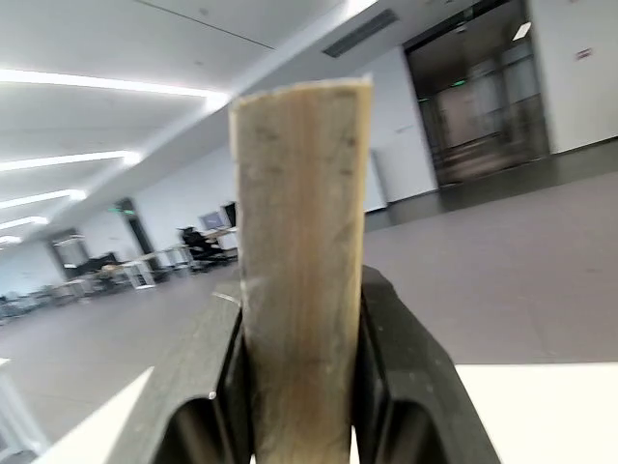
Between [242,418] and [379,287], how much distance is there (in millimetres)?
42

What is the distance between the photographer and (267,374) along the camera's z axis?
63mm

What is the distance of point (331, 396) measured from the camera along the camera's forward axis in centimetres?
6.3

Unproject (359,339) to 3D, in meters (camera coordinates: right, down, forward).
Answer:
(0.011, 0.020, 0.065)

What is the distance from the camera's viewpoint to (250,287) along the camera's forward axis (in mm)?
61

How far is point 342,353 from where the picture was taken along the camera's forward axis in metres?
0.06

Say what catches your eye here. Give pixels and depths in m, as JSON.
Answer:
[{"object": "leg", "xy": [300, 271], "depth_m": 0.059}]

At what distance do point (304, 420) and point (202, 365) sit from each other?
0.03 metres

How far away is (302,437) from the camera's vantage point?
0.07 meters

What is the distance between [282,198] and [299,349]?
31 mm

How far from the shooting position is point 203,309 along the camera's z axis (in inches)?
2.64

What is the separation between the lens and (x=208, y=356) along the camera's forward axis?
0.06 m

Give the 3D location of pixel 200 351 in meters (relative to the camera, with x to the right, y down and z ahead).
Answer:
(-0.021, 0.020, 0.058)

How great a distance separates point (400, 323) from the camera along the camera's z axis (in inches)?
2.46
